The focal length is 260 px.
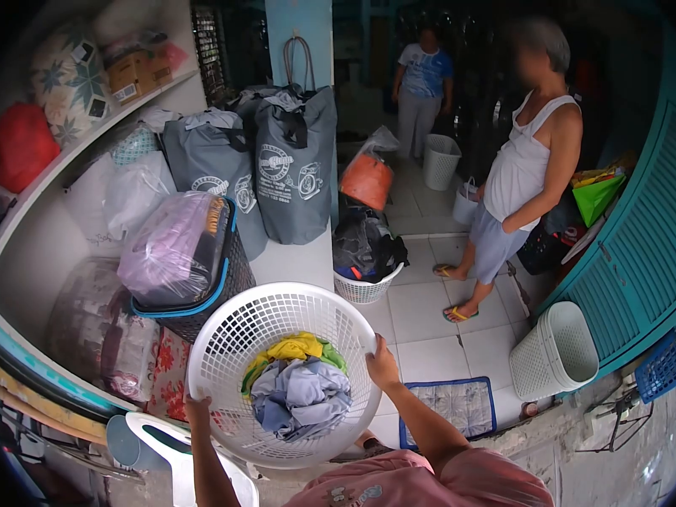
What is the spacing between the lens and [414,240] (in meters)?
1.759

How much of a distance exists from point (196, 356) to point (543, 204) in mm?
1106

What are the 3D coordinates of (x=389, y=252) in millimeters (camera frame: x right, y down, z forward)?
(264, -7, 1324)

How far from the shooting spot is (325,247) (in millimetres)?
1175

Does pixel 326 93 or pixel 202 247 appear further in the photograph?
pixel 326 93

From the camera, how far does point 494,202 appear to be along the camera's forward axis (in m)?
0.846

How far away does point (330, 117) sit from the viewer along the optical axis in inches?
35.61

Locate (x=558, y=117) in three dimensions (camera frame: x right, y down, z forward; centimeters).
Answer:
(64.7, -41.1, 47.3)

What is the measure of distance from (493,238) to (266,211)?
36.32 inches

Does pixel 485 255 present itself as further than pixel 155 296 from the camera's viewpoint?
Yes

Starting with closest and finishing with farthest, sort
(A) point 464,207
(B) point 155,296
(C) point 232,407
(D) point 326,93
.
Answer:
1. (B) point 155,296
2. (C) point 232,407
3. (D) point 326,93
4. (A) point 464,207

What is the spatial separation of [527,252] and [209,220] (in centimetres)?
187.0

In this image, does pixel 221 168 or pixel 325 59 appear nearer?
pixel 221 168

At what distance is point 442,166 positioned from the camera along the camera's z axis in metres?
1.891

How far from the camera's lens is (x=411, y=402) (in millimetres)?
393

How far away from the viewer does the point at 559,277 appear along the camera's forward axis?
1154mm

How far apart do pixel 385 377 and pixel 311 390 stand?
280 millimetres

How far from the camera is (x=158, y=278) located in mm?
479

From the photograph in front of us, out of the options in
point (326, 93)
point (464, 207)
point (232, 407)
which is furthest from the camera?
point (464, 207)

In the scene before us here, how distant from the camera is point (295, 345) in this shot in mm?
714

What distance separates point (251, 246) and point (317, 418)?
2.357 ft

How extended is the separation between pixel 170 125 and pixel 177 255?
49.9 centimetres

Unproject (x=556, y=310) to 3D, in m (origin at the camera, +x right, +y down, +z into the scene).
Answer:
(1.153, 0.301, 0.982)
